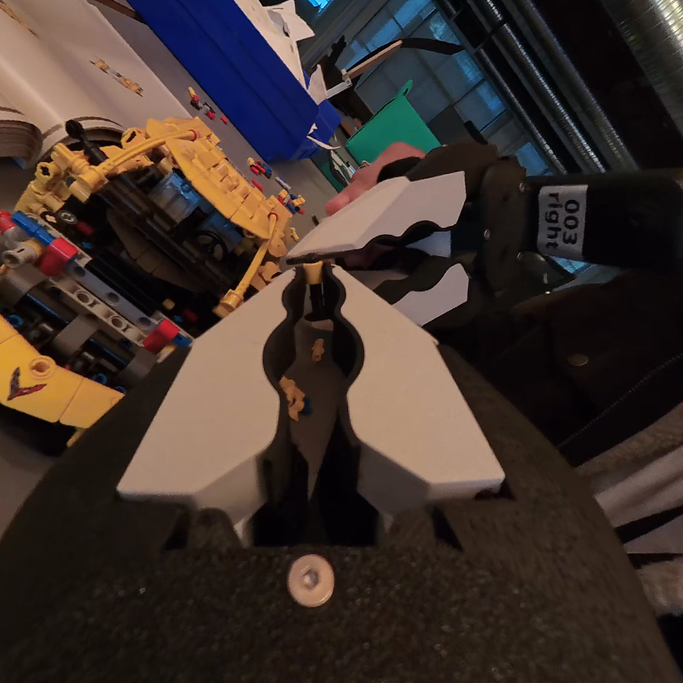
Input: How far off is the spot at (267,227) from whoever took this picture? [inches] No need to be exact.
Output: 8 in
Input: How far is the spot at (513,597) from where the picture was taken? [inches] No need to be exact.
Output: 2 in
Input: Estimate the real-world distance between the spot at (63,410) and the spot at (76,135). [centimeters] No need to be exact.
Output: 13 cm
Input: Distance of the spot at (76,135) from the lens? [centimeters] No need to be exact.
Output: 16 cm
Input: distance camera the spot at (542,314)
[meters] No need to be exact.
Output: 0.38 m
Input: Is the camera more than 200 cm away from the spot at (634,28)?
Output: yep
